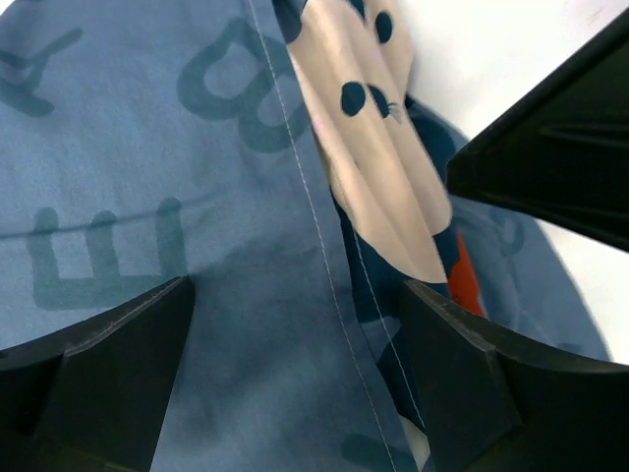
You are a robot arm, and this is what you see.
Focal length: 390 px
Q1. does the camera sit more than 28 cm from the stitched hem at (325, 246)
a. Yes b. No
A1. b. No

Q2. does the camera sit more than 6 cm from pixel (229, 250)
a. Yes b. No
A2. a. Yes

Q3. does the camera sit more than 4 cm from pixel (113, 396)
a. Yes b. No
A3. a. Yes

Q4. does the camera sit more than 30 cm from pixel (113, 272)
a. Yes b. No
A4. b. No

Q5. does the camera sit more than 30 cm from pixel (372, 354)
a. Yes b. No
A5. b. No

